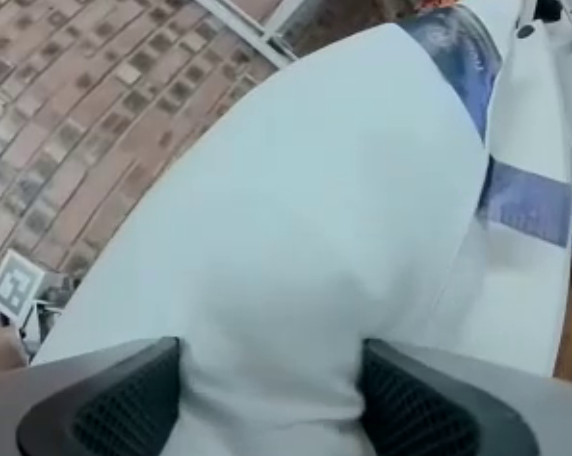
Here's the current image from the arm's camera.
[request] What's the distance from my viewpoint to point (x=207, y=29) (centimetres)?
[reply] That's 65.3 cm.
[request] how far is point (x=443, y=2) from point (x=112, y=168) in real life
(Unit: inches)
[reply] Close to 31.7 in.
